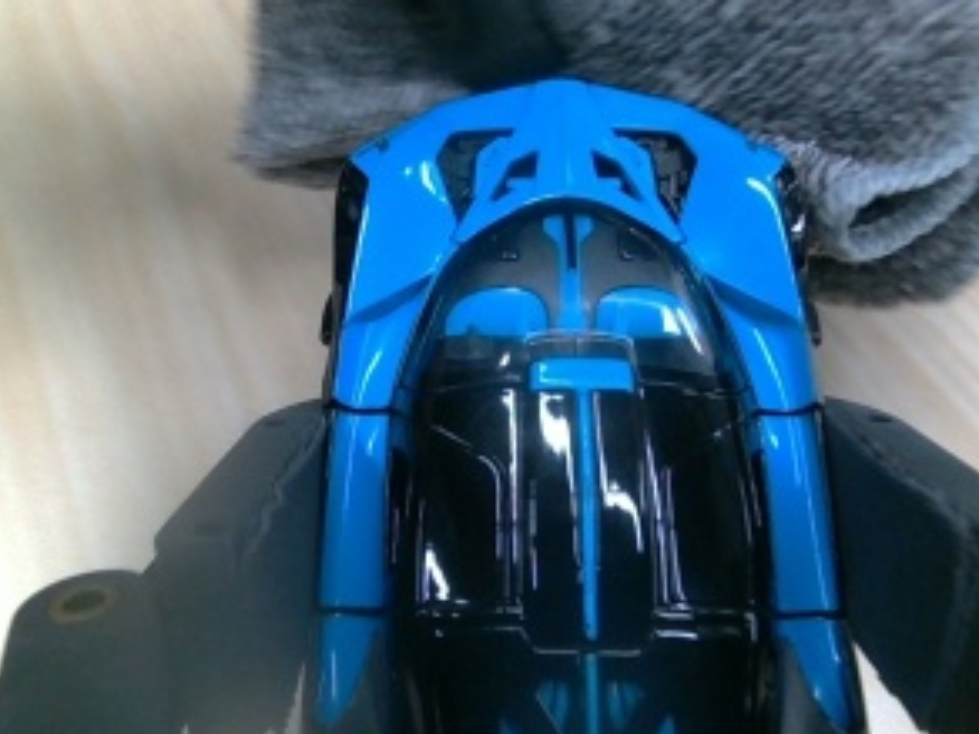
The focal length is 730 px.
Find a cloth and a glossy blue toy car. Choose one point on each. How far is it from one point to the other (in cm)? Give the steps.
Cloth: pixel (900, 92), depth ≈ 11.3 cm
Glossy blue toy car: pixel (585, 635), depth ≈ 7.3 cm
Gap in the image plane ≈ 9.0 cm
Depth gap = 11.3 − 7.3 = 4.0 cm
Straight-line distance = √(gap in the image plane² + depth gap²) = √(9.0² + 4.0²) = 9.8 cm
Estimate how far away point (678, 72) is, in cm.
12.3
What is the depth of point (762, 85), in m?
0.120
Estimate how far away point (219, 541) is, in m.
0.061
